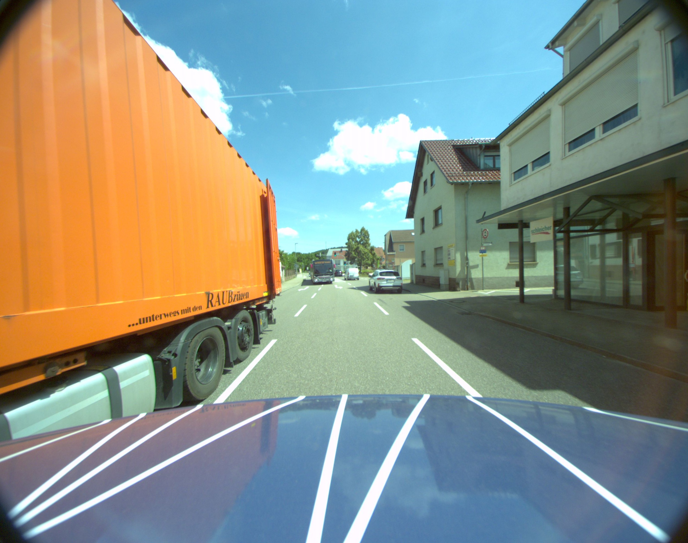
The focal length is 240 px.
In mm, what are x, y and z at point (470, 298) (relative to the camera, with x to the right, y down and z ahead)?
(6516, 1291, 12596)

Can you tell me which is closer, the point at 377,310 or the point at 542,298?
the point at 377,310

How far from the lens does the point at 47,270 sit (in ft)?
4.98

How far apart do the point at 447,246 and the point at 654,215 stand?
10.1 metres

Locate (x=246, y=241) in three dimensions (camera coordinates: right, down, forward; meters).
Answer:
(-1.97, -0.65, 4.83)

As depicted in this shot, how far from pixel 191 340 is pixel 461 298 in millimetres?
12926

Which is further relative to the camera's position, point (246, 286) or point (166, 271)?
point (246, 286)

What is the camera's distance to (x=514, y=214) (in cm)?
786

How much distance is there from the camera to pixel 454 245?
1518 centimetres

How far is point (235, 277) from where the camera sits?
421 cm

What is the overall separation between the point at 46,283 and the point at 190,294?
4.72 ft

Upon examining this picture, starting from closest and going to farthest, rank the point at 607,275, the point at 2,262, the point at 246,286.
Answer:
the point at 2,262 → the point at 246,286 → the point at 607,275

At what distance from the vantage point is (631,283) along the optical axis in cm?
737

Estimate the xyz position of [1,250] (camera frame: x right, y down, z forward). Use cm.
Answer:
(-188, -13, 132)

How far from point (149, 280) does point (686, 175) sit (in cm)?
878

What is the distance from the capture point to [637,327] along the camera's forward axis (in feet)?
19.8

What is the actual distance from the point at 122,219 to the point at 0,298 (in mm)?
994

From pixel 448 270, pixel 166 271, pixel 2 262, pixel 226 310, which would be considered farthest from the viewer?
pixel 448 270

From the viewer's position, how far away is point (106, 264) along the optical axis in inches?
75.1

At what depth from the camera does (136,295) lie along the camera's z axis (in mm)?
2172

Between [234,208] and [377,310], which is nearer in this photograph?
[234,208]

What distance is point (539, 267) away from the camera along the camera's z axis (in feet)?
49.2

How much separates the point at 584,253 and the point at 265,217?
11.0 meters
